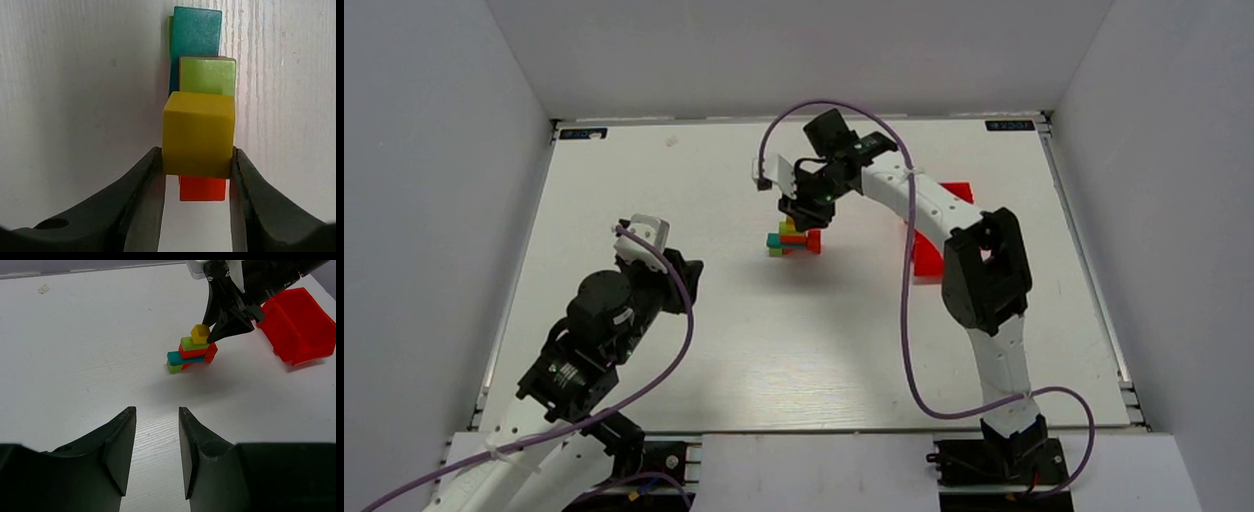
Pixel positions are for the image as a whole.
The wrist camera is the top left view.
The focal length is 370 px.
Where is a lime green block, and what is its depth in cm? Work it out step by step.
Pixel: (207, 75)
Edges: (180, 75), (235, 78)
Apparent span = √((235 - 180)² + (78 - 75)²) = 55 px
True span ≈ 2.4 cm
Distance from the camera = focal length × true span / apparent span = 370 × 2.4 / 55 = 16.1 cm
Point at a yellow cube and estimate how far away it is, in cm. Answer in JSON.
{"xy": [197, 131], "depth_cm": 12.9}
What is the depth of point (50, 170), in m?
0.237
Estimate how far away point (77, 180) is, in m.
0.240
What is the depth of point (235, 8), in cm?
22.7
